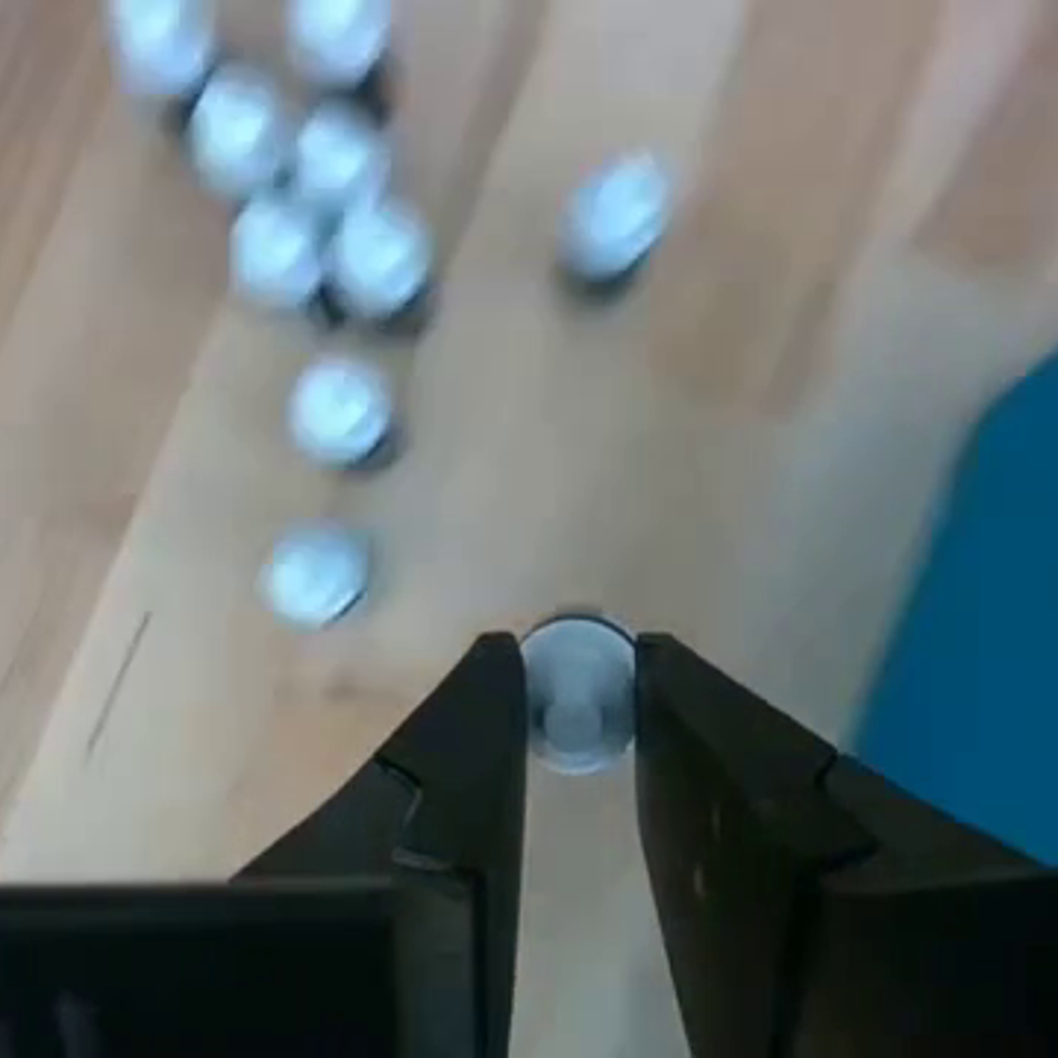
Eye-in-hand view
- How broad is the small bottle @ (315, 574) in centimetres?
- around 1.9 centimeters
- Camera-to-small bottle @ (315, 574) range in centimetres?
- around 17.3 centimeters
